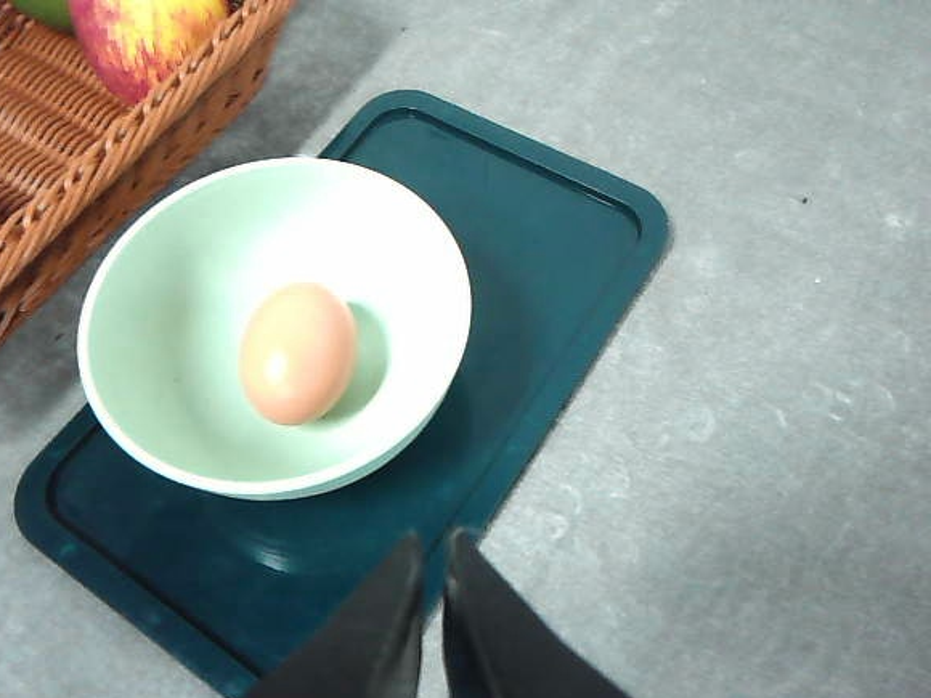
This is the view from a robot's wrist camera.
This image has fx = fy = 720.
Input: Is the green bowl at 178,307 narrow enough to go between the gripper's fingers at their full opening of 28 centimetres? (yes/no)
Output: yes
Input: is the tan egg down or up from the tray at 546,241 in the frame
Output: down
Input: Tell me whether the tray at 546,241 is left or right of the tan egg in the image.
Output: right
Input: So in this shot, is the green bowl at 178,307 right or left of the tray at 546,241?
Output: left
